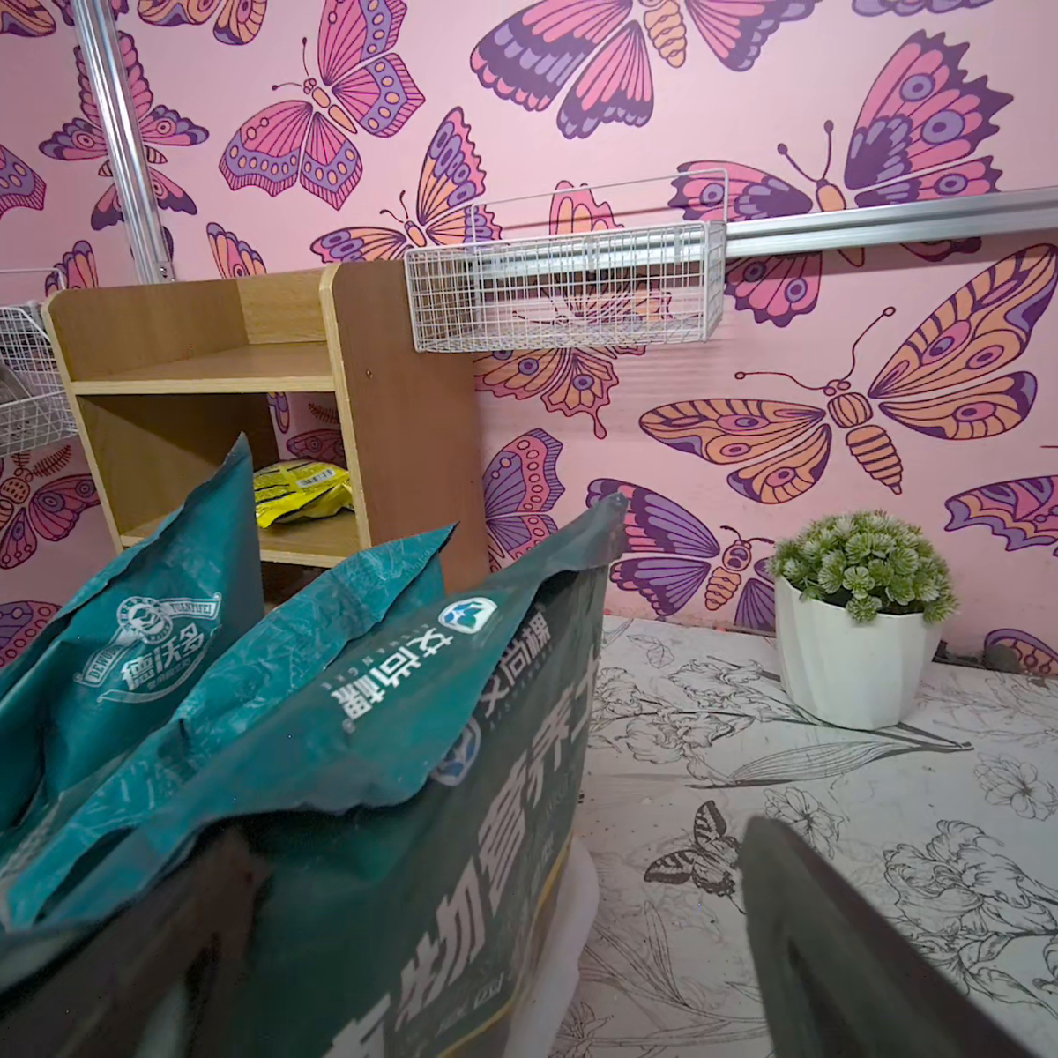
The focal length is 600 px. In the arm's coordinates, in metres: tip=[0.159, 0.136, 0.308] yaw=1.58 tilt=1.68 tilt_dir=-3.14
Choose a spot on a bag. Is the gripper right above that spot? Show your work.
Bag: pixel (98, 681)
Going straight down, the gripper lands: below the image
Gap right in the image: about -0.177 m
Gap up in the image: about 0.141 m
Image right, in the arm's axes = (cos(yaw), sin(yaw)) = (cos(1.58), sin(1.58)) = (-0.009, 1.000)
Image up, in the arm's axes = (-sin(yaw), cos(yaw)) = (-1.000, -0.009)
Move = gap right * image right + gap up * image up = -0.177 * (-0.009, 1.000) + 0.141 * (-1.000, -0.009) = (-0.139, -0.178) m
Target = tip + move = (0.159, 0.136) + (-0.139, -0.178) = (0.020, -0.042) m
Length of the move = sqrt((-0.139)^2 + (-0.178)^2) = 0.226 m
Lined up (within 0.02 m)? 0.226 >= 0.02, so no
